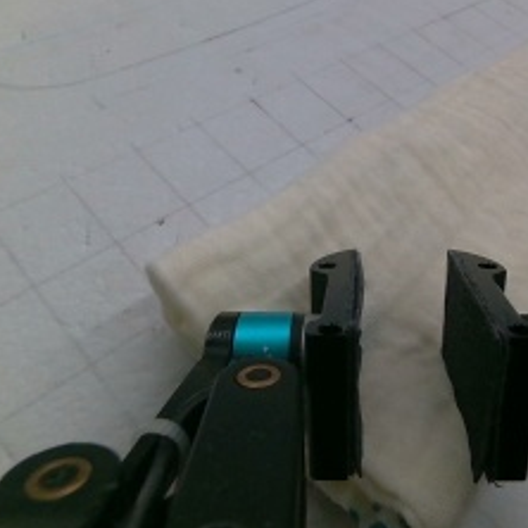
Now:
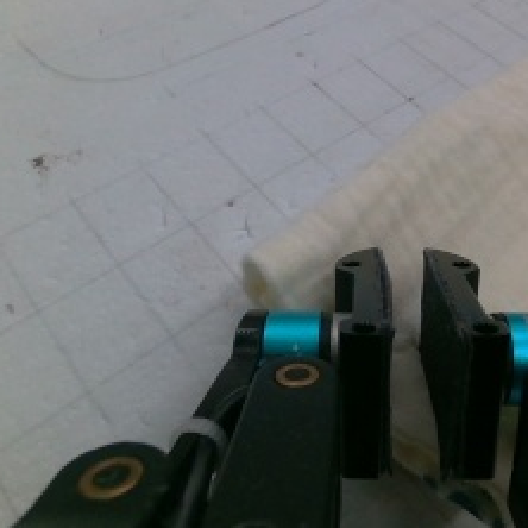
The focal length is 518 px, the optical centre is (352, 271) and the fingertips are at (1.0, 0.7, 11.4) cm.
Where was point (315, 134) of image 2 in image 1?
[252, 152]
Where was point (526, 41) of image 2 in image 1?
[462, 66]
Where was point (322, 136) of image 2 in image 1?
[259, 154]
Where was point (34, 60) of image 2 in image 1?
out of view
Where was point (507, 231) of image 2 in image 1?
[434, 244]
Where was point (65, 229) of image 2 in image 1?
out of view
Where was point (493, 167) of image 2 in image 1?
[417, 180]
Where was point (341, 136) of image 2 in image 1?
[279, 155]
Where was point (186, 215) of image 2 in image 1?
[112, 233]
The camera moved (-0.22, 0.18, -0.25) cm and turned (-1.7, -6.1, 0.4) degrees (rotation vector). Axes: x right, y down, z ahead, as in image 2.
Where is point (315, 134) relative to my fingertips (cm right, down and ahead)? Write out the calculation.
Same point in image 1: (252, 152)
Lens distortion: small
Corrected for the turn = (252, 152) rotated by (1.7, 6.1, -0.4) degrees = (307, 138)
Shift in x = 307 − 315 = -8 px, too small to triangulate
Depth by eye ≈ 15.2 cm
Right of the camera = (x − centre x) × depth ÷ focal length = (315 − 352) × 15.2 ÷ 518 = -1.1 cm
Down from the camera = (y − centre y) × depth ÷ focal length = (134 − 271) × 15.2 ÷ 518 = -4.0 cm
Offset = (right, down, depth) − fingertips = (-1.1, -4.0, 15.2) − (1.0, 0.7, 11.4) = (-2.1, -4.7, 3.8) cm
If I closed now, would that point be between the fingertips? no
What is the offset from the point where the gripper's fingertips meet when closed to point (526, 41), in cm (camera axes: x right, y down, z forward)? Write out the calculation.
Same point in image 1: (462, 66)
Lens distortion: small
Corrected for the turn = (462, 66) rotated by (1.7, 6.1, -0.4) degrees = (521, 41)
Shift in x = 521 − 526 = -5 px, too small to triangulate
Depth by eye ≈ 18.6 cm
Right of the camera = (x − centre x) × depth ÷ focal length = (526 − 352) × 18.6 ÷ 518 = 6.2 cm
Down from the camera = (y − centre y) × depth ÷ focal length = (41 − 271) × 18.6 ÷ 518 = -8.3 cm
Offset = (right, down, depth) − fingertips = (6.2, -8.3, 18.6) − (1.0, 0.7, 11.4) = (5.2, -9.0, 7.2) cm
If I closed now, would that point be between the fingertips? no
